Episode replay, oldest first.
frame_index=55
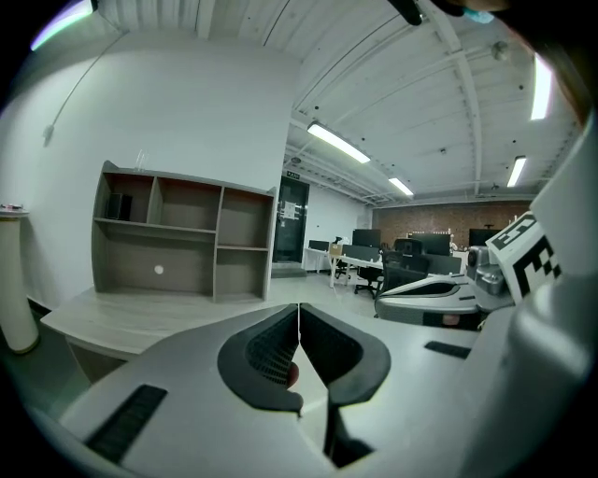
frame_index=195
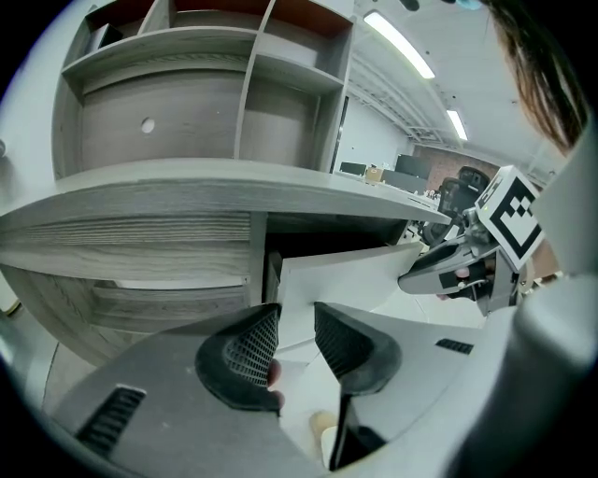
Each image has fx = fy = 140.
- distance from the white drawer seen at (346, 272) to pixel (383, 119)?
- 4.94 metres.
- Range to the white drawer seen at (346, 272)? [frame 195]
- 0.11 metres.
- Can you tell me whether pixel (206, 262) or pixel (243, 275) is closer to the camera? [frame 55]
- Pixel (206, 262).
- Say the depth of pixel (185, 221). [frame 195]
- 0.07 metres.
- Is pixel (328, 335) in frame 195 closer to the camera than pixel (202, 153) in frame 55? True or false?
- True.
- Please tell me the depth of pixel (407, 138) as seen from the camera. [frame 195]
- 3.41 metres.
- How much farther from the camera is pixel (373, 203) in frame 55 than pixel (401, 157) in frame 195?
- 3.22 metres.
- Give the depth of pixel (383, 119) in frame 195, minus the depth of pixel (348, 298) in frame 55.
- 0.50 metres.
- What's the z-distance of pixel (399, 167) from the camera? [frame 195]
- 1.88 metres.
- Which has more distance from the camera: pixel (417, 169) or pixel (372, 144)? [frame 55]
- Pixel (417, 169).
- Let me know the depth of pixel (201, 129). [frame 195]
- 0.30 metres.
